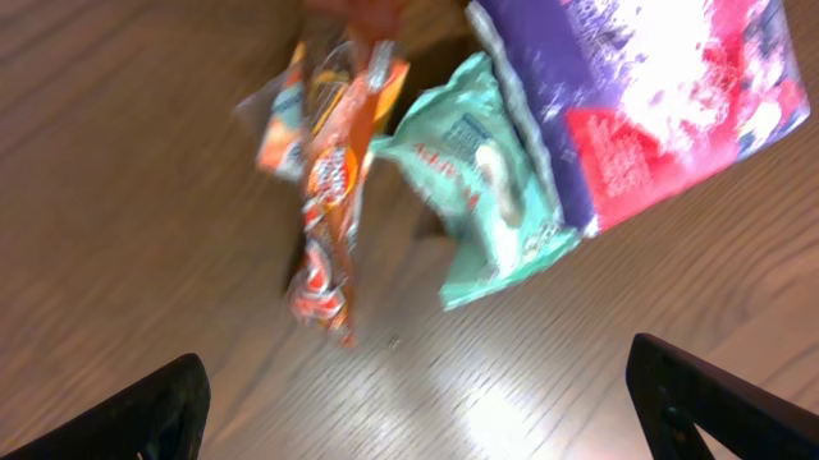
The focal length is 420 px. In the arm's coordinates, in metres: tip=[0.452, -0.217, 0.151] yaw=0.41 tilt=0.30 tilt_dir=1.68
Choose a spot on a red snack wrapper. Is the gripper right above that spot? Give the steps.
Red snack wrapper: at (351, 26)
Where the gripper would land: (382, 249)
Gap right in the image ≈ -0.015 m
Gap up in the image ≈ 0.109 m
Image right, in the arm's axes = (cos(yaw), sin(yaw)) = (cos(0.41), sin(0.41)) = (0.917, 0.399)
Image up, in the arm's axes = (-sin(yaw), cos(yaw)) = (-0.399, 0.917)
Move = gap right × image right + gap up × image up = -0.015 × (0.917, 0.399) + 0.109 × (-0.399, 0.917) = (-0.057, 0.094) m
Target = tip + move = (0.452, -0.217) + (-0.057, 0.094) = (0.395, -0.123) m
Length of the move = √((-0.057)² + 0.094²) = 0.110 m
Lined up (within 0.02 m)? 0.110 ≥ 0.02, so no
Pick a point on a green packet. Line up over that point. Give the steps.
Green packet: at (453, 147)
Where the gripper would land: (382, 249)
Gap right in the image ≈ 0.033 m
Gap up in the image ≈ 0.059 m
Image right, in the arm's axes = (cos(yaw), sin(yaw)) = (cos(0.41), sin(0.41)) = (0.917, 0.399)
Image up, in the arm's axes = (-sin(yaw), cos(yaw)) = (-0.399, 0.917)
Move = gap right × image right + gap up × image up = 0.033 × (0.917, 0.399) + 0.059 × (-0.399, 0.917) = (0.007, 0.067) m
Target = tip + move = (0.452, -0.217) + (0.007, 0.067) = (0.459, -0.150) m
Length of the move = √(0.007² + 0.067²) = 0.067 m
Lined up to begin with (within 0.02 m)? 0.067 ≥ 0.02, so no
